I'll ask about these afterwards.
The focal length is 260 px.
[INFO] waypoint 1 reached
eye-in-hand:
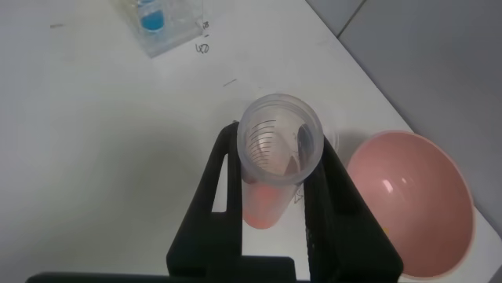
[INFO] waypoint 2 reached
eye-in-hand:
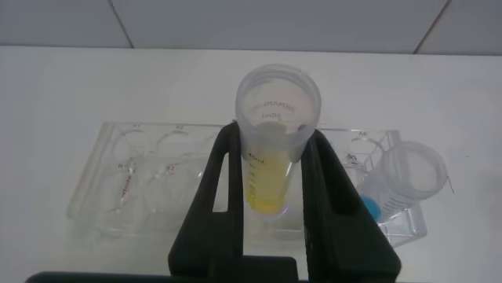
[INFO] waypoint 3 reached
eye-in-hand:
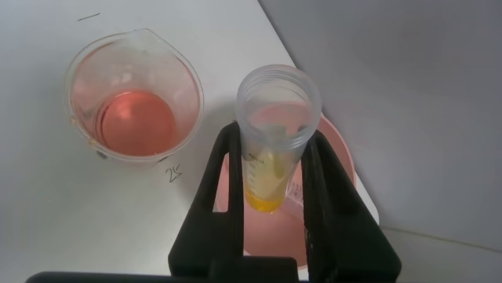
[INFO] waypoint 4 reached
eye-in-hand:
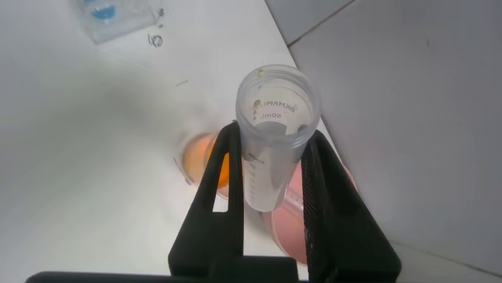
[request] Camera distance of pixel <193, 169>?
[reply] I'd estimate 33.8 centimeters.
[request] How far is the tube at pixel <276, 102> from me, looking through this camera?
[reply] 11.8 centimeters.
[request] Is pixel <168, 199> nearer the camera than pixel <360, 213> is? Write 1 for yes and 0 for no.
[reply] 0
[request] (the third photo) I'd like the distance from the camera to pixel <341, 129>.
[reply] 34.3 centimeters, roughly.
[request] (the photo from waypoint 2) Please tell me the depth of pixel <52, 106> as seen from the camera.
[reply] Looks like 31.3 centimeters.
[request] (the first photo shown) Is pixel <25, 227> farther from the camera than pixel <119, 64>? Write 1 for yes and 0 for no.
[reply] 0
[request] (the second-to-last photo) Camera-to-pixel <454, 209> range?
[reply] Its depth is about 27.8 centimeters.
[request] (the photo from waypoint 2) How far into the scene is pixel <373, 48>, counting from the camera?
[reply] Somewhere near 34.8 centimeters.
